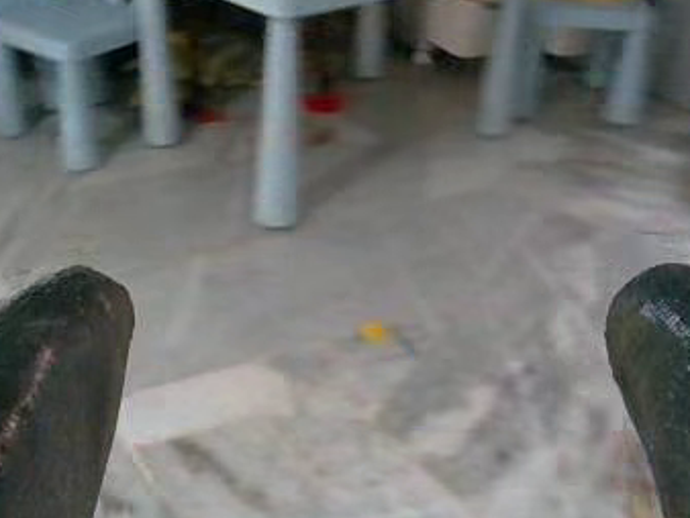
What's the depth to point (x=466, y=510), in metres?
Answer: 1.086 metres.
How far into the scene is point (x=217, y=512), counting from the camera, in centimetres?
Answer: 105.2 centimetres.
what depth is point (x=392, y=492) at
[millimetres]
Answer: 1101 millimetres.
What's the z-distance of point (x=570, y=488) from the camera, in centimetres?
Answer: 113.4 centimetres.
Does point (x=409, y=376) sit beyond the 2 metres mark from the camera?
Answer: No.
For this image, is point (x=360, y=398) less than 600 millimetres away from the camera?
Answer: No.
